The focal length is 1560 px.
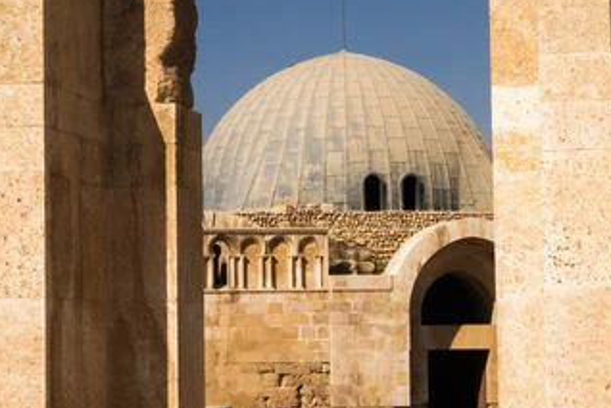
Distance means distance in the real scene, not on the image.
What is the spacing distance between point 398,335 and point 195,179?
47.5ft

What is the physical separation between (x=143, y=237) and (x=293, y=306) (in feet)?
48.0

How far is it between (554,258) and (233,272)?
55.4 ft

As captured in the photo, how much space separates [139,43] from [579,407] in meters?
3.42

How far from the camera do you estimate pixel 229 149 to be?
41.3 m

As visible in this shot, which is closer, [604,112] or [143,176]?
[604,112]

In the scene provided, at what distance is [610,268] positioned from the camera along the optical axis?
295 inches

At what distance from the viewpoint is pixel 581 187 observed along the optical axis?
758cm

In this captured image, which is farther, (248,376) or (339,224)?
(339,224)

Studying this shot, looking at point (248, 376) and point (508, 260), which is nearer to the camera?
point (508, 260)

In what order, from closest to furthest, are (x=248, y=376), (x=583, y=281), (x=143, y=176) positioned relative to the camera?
(x=583, y=281)
(x=143, y=176)
(x=248, y=376)

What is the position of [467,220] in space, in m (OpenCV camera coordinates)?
(2.60, 0.26, 24.96)

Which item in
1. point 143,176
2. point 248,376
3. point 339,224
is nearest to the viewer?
point 143,176

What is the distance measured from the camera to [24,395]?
317 inches

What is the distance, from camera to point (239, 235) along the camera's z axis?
24.7m

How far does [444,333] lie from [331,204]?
12.7m

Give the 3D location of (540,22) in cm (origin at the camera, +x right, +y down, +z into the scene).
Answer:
(117, -90, 775)

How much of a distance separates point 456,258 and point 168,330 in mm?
16480

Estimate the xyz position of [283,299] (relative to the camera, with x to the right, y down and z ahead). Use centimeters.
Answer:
(-33, 144, 2371)

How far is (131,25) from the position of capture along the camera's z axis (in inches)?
361

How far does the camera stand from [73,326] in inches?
335

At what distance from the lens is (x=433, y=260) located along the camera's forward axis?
24521mm

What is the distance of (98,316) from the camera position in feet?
29.2
